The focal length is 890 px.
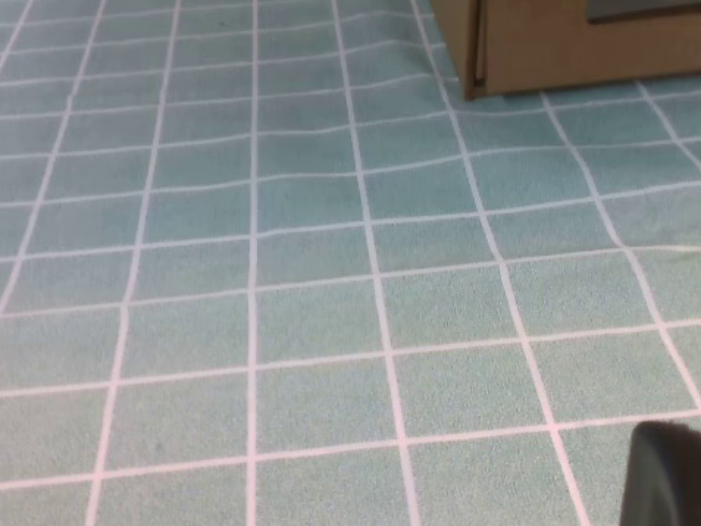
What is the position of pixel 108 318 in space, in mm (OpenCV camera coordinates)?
(-88, 20, 324)

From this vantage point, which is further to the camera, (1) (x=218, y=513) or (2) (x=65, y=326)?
(2) (x=65, y=326)

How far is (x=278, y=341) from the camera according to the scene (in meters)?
0.309

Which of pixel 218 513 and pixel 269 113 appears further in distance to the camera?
pixel 269 113

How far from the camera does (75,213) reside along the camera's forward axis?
1.235 feet

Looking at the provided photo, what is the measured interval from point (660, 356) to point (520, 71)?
166 millimetres

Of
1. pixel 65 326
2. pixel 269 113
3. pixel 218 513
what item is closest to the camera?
pixel 218 513

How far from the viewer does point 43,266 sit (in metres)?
0.349

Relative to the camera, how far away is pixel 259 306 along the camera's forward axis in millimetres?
324

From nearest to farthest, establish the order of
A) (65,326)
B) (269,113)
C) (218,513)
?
1. (218,513)
2. (65,326)
3. (269,113)

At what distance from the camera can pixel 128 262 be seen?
34.8cm

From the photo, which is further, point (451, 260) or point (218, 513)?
point (451, 260)

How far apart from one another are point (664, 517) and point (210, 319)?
24.0 centimetres

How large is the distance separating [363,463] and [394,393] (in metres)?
0.030

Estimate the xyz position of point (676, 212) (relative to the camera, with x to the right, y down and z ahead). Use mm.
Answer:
(128, -20, 352)

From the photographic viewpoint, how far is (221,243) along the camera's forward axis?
0.355m

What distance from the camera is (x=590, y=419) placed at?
0.274 metres

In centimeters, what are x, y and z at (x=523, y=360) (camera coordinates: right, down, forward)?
(5.8, 3.3, 29.5)

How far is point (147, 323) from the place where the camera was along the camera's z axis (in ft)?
1.051

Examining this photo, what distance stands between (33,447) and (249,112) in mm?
209

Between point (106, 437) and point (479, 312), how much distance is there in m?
0.133

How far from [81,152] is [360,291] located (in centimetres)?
16.6

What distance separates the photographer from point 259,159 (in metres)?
0.400
